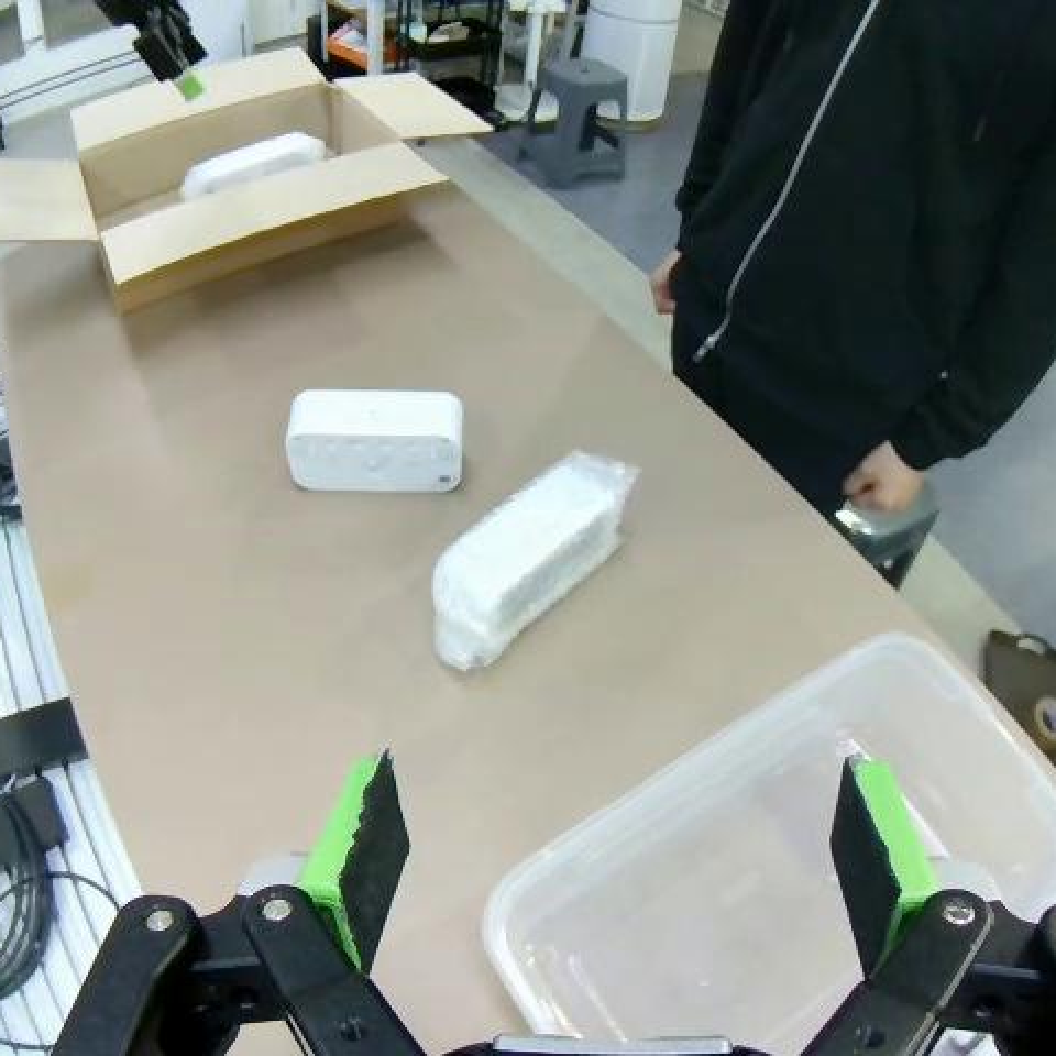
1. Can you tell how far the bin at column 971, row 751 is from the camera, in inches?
Around 18.2 in.
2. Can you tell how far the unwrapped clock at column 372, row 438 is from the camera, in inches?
Around 22.8 in.
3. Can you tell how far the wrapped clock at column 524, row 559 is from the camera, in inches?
Around 20.2 in.
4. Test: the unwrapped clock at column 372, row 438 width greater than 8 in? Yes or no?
No.
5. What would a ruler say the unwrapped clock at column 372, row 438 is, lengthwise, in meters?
Around 0.137 m.
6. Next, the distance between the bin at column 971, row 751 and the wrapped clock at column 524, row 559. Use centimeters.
Around 31.8 cm.
